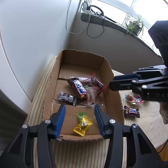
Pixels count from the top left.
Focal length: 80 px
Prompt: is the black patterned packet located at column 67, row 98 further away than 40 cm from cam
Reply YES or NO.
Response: NO

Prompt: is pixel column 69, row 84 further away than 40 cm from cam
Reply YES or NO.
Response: NO

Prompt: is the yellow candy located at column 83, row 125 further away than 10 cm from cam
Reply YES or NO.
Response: YES

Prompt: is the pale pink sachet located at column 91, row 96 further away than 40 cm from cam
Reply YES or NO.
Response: NO

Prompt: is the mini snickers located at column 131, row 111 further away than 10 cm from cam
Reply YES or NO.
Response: YES

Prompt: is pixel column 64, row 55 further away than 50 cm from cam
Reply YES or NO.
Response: NO

